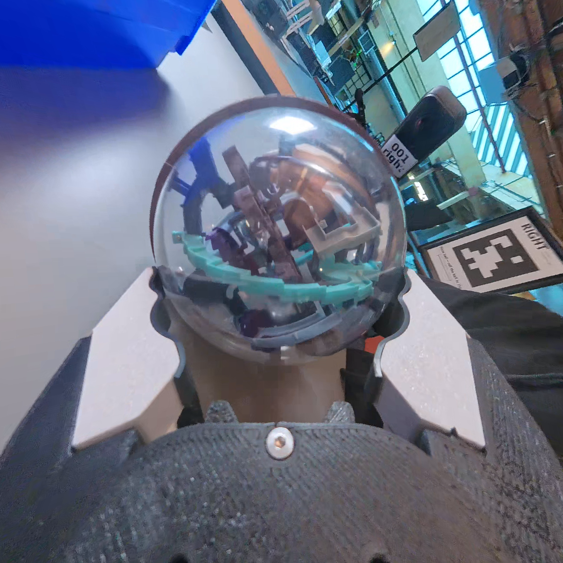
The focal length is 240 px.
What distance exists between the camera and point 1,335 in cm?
10.6

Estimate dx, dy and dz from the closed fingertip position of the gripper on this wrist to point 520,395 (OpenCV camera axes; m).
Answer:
(0.242, 0.130, 0.086)

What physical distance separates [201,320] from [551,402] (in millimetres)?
333

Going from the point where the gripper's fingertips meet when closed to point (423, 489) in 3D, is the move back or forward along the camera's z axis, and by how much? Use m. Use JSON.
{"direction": "back", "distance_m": 0.109}

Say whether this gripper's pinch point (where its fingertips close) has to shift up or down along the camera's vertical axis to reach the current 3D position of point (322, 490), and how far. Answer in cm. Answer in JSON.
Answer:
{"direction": "down", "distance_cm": 5.3}

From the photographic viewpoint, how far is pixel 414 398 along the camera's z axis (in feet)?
0.206

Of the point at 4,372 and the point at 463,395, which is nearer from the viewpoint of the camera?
the point at 463,395

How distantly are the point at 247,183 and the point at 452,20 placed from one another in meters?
3.305

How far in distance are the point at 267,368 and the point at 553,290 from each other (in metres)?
7.380

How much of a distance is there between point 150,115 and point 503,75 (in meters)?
5.039

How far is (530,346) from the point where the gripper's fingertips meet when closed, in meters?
0.339

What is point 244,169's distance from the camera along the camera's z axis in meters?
0.116

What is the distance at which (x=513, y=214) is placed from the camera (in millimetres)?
712

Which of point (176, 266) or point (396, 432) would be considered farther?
point (176, 266)

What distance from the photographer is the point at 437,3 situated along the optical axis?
14.602 ft

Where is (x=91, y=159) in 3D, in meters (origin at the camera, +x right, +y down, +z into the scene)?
(-0.140, -0.090, 0.174)

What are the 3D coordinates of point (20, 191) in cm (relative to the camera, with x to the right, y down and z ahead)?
(-14.8, -5.1, 13.4)

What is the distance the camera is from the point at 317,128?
11.7cm

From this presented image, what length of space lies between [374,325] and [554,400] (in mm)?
237

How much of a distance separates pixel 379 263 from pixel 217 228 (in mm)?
84

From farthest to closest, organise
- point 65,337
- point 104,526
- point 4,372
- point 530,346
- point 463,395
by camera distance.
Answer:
point 530,346 → point 65,337 → point 4,372 → point 463,395 → point 104,526

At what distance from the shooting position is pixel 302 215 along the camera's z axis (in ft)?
0.389

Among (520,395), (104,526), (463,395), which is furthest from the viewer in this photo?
(520,395)

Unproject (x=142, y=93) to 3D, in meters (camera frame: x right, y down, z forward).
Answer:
(-0.146, -0.198, 0.249)

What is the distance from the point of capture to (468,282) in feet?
2.349

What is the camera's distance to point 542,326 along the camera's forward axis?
296 mm
